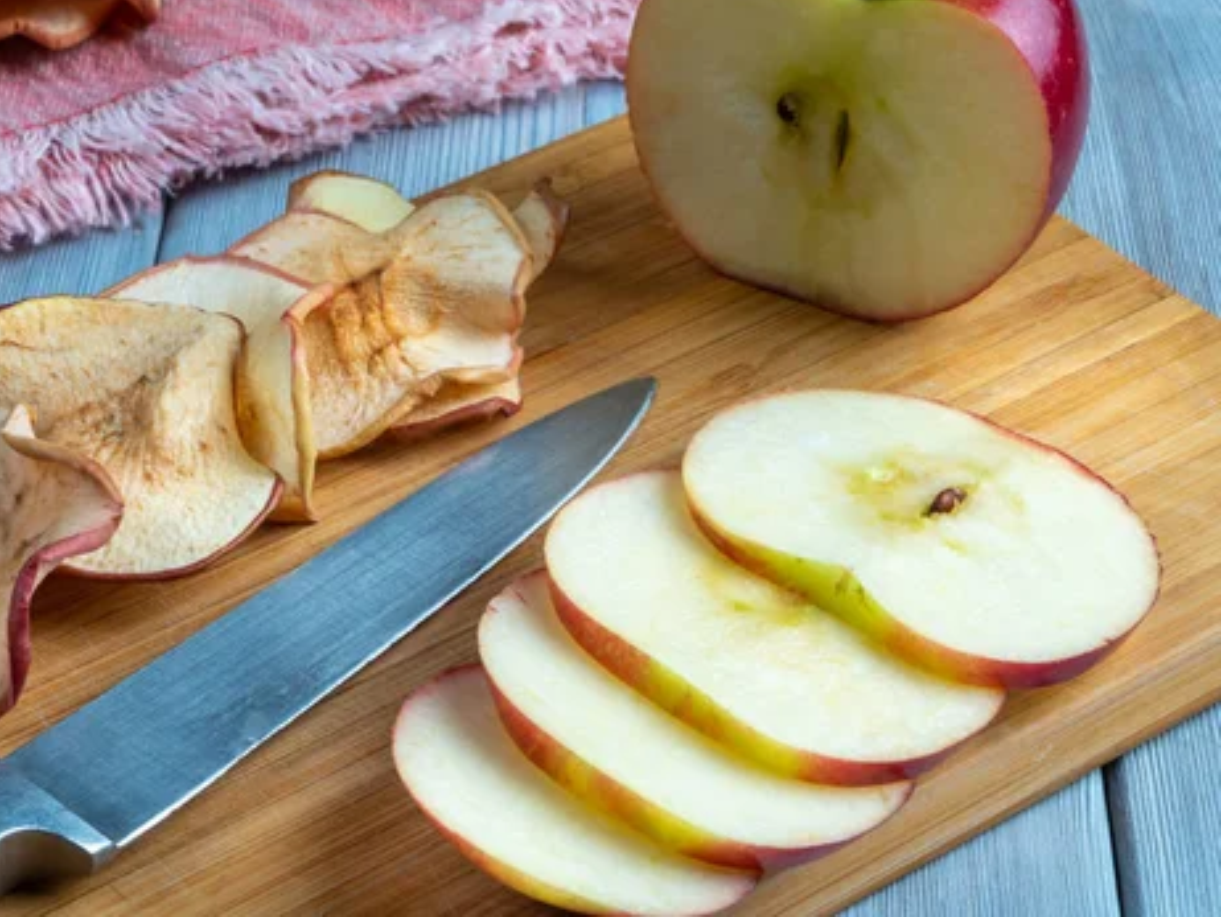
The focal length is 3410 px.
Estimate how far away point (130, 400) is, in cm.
54.0
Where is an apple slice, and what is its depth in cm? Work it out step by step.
Location: (926, 529)
Endpoints: (693, 445), (1148, 609)
Span in the image = √((1148 − 693)² + (609 − 445)²) = 484 px
Physical span ≈ 7.3 cm
Depth = focal length × physical span ÷ span in the image = 3410 × 7.3 ÷ 484 = 51.4 cm
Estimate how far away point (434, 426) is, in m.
0.560
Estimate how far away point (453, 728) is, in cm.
49.1
